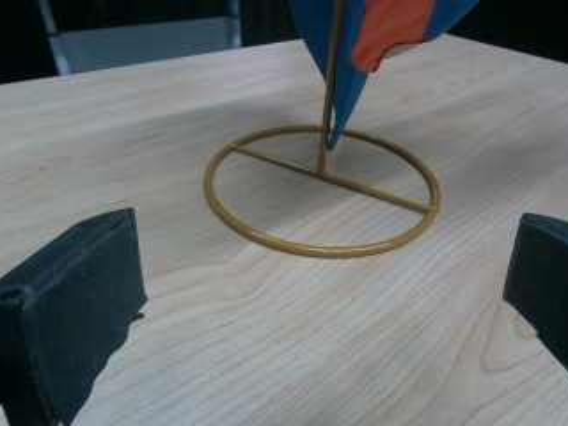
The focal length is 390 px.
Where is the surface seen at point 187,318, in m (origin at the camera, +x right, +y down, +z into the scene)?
(-0.043, 0.047, 0.173)

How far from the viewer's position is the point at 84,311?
7.1 cm

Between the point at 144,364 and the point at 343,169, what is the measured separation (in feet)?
0.612

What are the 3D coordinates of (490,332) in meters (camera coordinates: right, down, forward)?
(0.093, 0.054, 0.172)

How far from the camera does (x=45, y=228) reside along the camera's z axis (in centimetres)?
22.0

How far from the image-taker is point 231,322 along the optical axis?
0.172 m

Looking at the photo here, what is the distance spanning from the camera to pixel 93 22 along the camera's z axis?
5.506ft

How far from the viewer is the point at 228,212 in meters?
0.232

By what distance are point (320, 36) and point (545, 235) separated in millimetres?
213

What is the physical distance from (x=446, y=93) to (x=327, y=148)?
0.239 meters

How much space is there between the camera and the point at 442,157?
30.4 cm

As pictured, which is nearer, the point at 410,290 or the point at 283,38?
the point at 410,290

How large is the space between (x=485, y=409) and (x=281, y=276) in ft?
0.336

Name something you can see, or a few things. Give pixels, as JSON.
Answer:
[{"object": "ring", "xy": [320, 251]}]

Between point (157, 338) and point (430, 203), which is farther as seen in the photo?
point (430, 203)

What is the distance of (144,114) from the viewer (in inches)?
13.80

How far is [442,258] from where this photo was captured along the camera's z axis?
21.0 cm

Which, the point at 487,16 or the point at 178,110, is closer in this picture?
the point at 178,110
